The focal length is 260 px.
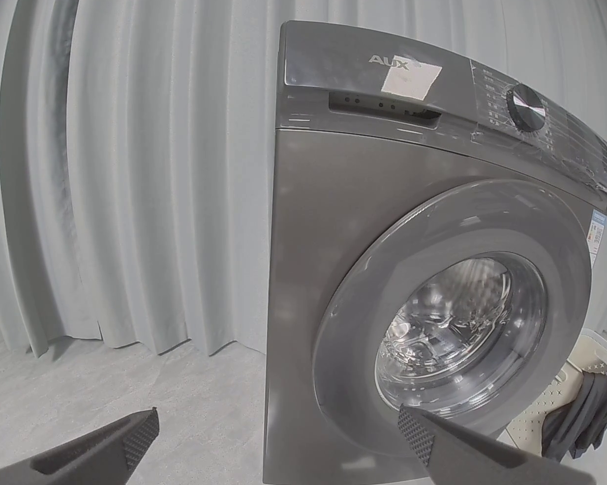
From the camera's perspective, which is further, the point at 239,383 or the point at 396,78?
the point at 239,383

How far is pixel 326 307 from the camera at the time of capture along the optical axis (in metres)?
0.305

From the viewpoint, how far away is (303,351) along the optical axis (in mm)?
319

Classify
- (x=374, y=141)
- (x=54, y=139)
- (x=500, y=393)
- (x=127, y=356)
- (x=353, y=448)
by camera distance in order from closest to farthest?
(x=374, y=141), (x=500, y=393), (x=353, y=448), (x=54, y=139), (x=127, y=356)

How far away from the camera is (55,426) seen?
416 millimetres

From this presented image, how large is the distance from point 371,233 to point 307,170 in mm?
98

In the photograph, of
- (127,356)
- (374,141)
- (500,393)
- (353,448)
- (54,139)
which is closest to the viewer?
(374,141)

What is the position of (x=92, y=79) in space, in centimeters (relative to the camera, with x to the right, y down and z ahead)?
(-63.9, -55.4, 59.2)

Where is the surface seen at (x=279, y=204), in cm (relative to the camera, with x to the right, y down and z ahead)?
(-2.5, -4.1, 27.2)

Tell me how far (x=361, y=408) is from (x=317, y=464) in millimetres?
227

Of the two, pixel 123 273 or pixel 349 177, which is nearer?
pixel 349 177

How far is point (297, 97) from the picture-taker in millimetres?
241

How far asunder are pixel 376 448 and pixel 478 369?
0.247 m

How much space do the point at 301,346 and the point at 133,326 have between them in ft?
2.880

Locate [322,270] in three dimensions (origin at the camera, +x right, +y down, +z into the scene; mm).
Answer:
(22, 31, 294)

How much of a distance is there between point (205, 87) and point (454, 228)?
2.386 ft

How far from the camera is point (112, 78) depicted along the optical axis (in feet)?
2.019

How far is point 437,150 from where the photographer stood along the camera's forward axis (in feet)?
0.861

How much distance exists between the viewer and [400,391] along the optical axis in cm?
39.2

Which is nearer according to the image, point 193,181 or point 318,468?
point 318,468

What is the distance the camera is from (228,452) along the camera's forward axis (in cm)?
50.6

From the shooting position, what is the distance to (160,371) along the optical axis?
29.52 inches

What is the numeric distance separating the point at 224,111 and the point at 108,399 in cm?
97.7
